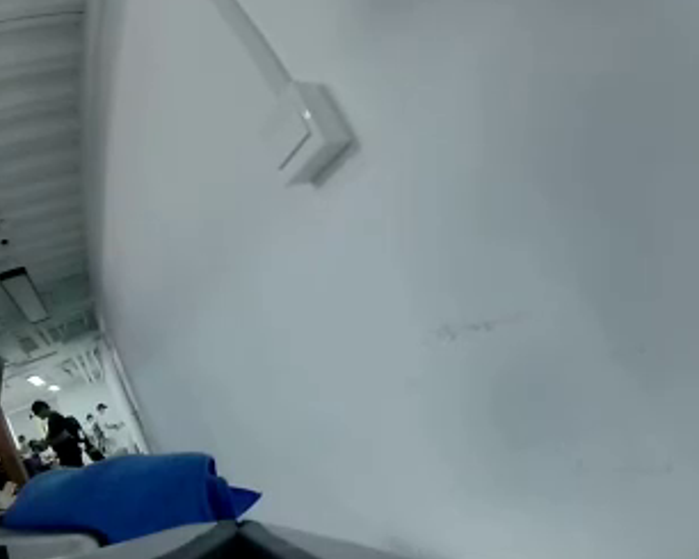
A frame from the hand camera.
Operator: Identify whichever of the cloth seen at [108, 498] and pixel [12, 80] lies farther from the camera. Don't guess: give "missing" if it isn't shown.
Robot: Pixel [12, 80].
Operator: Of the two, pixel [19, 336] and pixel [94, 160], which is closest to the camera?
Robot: Pixel [94, 160].
